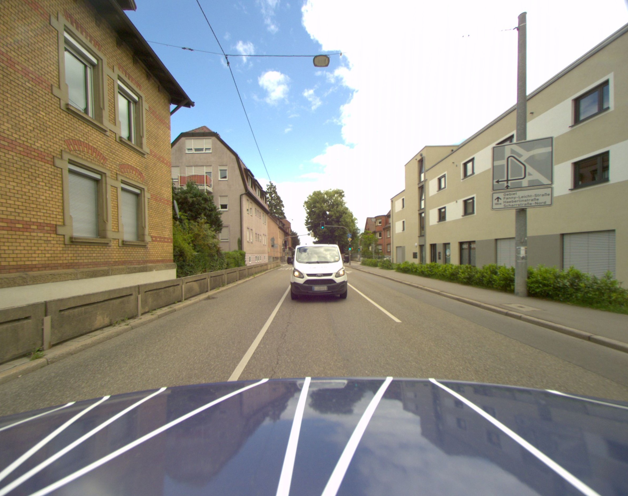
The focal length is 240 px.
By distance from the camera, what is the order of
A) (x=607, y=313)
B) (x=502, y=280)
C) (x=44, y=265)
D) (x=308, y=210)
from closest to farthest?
(x=44, y=265)
(x=607, y=313)
(x=502, y=280)
(x=308, y=210)

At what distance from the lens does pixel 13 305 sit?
4.69m

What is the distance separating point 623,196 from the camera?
9.49 meters

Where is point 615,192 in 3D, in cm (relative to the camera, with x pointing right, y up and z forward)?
(1170, 213, 974)

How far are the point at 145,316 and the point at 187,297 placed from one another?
2.19 metres

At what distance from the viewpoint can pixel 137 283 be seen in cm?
818

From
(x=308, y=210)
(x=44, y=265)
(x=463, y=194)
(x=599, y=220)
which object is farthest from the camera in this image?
(x=308, y=210)

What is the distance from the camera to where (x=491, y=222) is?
1618 centimetres

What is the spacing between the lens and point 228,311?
7.49 metres

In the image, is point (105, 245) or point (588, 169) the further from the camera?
point (588, 169)

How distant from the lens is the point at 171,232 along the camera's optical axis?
1043 centimetres

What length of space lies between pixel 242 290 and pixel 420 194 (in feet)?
74.3

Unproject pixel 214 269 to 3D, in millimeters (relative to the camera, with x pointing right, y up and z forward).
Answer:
(-6476, -1433, 15423)

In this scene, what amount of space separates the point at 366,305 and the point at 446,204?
1743cm

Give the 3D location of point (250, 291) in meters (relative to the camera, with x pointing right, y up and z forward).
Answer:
(-3.09, -2.11, 11.50)

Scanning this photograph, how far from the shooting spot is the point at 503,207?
26.2 feet

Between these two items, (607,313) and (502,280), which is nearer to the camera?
(607,313)

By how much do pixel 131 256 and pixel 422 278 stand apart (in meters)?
15.1

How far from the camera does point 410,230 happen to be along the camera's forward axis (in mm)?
29002

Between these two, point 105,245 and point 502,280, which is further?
point 502,280

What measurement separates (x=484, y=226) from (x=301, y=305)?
15271 mm

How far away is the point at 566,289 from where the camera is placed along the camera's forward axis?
6772 mm

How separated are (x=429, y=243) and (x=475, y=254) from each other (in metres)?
6.28
